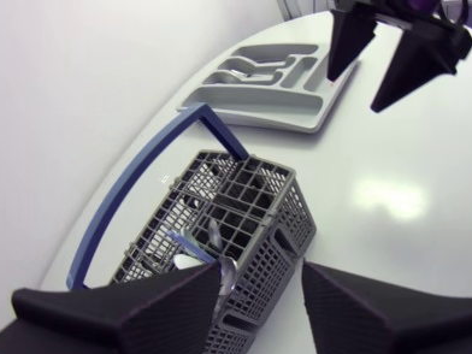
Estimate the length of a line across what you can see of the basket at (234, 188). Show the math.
Physical size ≈ 17.9 cm
Edges: (160, 206), (287, 280)
Apparent size = √((287 - 160)² + (280 - 206)²) = 147 px
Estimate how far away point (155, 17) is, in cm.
67.6
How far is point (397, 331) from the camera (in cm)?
3.8
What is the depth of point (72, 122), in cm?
57.1
